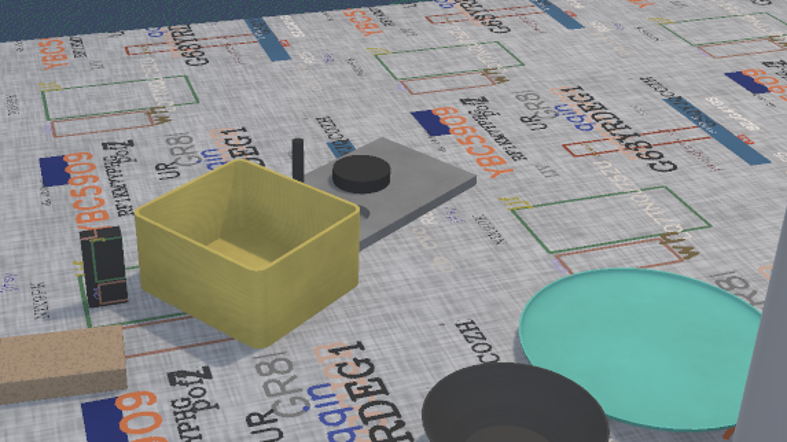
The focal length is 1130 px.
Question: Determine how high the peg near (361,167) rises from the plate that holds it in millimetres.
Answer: 11

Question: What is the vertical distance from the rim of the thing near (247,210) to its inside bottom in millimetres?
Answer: 55

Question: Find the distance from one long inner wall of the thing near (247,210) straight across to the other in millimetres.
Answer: 99

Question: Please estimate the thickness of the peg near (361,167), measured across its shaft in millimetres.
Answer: 45

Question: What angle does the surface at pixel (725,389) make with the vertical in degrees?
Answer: 90

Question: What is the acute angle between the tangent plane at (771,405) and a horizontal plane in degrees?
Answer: 90

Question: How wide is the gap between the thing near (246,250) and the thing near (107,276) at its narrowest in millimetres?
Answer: 11

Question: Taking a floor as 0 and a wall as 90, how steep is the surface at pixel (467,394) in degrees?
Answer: 51

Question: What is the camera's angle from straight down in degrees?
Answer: 60

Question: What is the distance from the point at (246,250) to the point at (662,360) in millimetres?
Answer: 293

